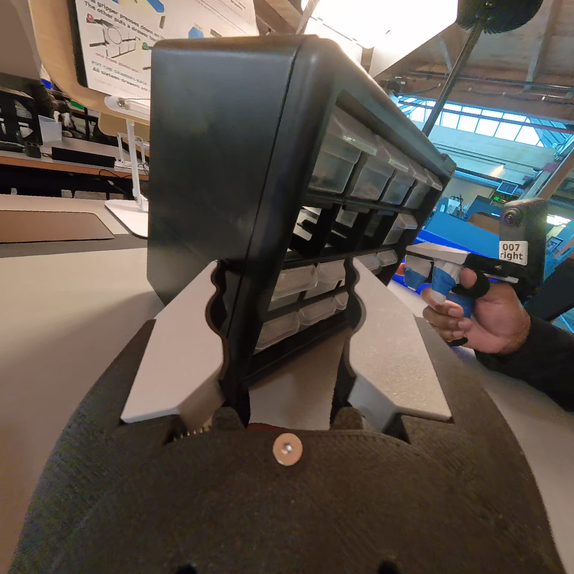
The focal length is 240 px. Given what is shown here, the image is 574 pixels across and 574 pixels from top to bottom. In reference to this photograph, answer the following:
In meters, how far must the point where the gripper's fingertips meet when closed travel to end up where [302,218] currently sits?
0.073

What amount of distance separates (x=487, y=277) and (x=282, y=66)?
318 millimetres

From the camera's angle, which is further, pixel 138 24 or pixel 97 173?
pixel 97 173

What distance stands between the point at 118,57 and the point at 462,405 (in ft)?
1.718

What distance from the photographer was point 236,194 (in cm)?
12.9

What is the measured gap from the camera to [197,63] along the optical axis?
5.07 inches

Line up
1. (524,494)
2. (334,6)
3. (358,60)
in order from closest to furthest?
(524,494)
(334,6)
(358,60)

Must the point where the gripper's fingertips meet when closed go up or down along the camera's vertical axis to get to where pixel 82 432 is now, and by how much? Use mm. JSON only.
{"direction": "down", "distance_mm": 51}

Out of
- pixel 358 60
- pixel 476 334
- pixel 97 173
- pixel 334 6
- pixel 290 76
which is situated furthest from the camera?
pixel 97 173

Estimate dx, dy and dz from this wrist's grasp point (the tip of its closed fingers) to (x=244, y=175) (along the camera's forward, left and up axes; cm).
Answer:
(-3.0, 2.2, 4.0)

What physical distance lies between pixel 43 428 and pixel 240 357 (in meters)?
0.116

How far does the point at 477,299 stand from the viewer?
1.003 feet

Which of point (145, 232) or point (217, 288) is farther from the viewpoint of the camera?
point (145, 232)

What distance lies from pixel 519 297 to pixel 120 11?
0.648 m

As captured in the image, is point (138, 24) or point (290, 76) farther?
point (138, 24)

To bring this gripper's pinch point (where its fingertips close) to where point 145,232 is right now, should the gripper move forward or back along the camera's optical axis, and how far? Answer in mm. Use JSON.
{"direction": "forward", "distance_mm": 221}

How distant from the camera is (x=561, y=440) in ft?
0.850

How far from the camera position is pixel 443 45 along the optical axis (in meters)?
3.831

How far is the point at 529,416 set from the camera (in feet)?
0.913

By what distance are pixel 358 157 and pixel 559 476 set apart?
1.084 feet

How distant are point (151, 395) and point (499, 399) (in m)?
0.381

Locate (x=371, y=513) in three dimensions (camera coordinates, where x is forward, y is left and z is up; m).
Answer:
(0.042, -0.015, -0.040)

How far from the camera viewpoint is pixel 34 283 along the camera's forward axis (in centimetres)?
22.7

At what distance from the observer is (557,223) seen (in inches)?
175.91

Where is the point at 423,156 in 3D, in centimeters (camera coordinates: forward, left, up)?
(19.0, -10.8, 10.3)

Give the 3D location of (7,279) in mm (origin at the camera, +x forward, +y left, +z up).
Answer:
(221, 257, 7)

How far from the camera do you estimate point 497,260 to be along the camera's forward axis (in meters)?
0.268
